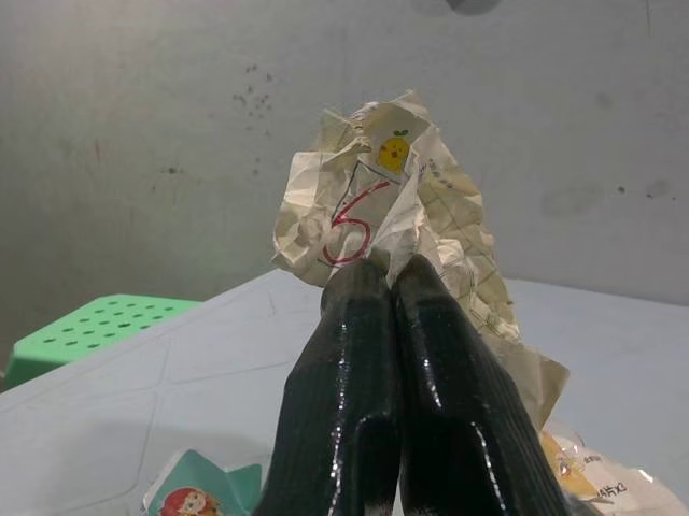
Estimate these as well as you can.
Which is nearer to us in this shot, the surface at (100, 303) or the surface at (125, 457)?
The surface at (125, 457).

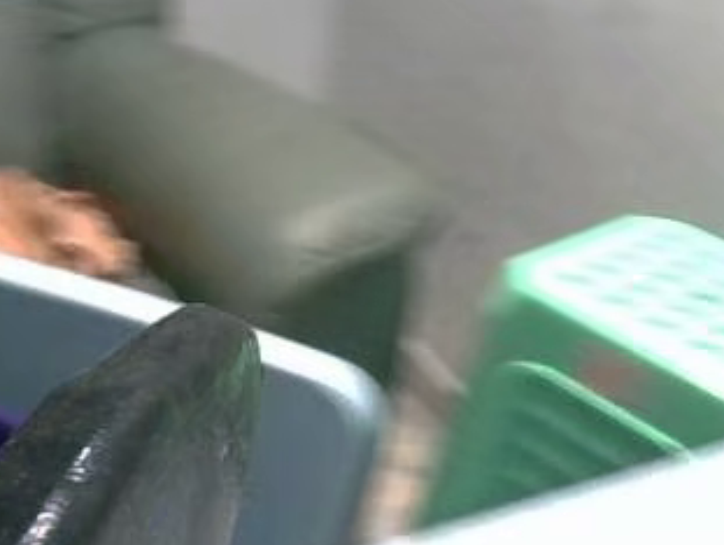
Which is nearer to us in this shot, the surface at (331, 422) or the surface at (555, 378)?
The surface at (331, 422).

